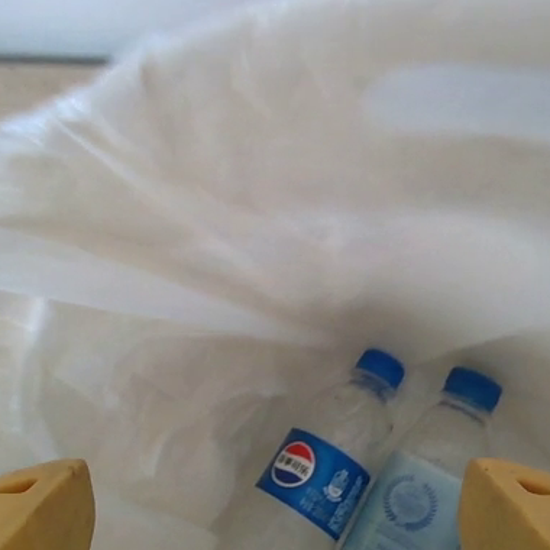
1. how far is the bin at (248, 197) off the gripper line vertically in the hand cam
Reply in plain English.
Nudge it 1.3 cm up.
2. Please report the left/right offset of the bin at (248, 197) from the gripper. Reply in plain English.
1.0 cm to the left, roughly.
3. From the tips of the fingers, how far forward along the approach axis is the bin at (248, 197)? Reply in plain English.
About 10.9 cm, forward only.
